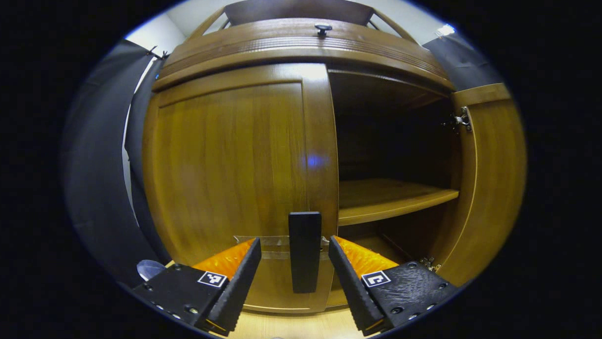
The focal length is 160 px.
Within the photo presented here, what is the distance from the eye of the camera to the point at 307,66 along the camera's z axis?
0.144 m

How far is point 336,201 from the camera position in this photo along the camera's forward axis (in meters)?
0.156

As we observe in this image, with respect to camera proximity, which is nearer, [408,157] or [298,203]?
[298,203]

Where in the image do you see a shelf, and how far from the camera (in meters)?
(394, 195), 0.215 meters

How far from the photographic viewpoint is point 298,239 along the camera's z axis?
0.138m

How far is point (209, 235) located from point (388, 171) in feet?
1.551

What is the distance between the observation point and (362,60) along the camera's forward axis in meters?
0.138

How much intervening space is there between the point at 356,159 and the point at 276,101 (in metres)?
0.369

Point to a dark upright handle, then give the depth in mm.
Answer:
(304, 252), 139 mm

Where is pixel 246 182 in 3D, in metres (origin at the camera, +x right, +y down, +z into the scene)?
(-0.056, 0.015, 0.156)

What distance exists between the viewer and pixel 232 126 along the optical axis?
0.147m

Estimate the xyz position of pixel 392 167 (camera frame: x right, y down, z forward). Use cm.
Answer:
(26.8, -0.6, 40.6)

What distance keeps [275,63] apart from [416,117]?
1.070 feet

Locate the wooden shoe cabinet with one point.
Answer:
[301, 46]

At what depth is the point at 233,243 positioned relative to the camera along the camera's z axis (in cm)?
16.1

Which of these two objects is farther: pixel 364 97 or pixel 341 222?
pixel 364 97

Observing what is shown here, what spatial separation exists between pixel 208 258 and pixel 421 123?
432 millimetres

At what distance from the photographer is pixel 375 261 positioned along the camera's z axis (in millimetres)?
83

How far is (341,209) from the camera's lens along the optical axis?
0.183 metres

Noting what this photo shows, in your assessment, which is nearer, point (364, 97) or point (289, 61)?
point (289, 61)
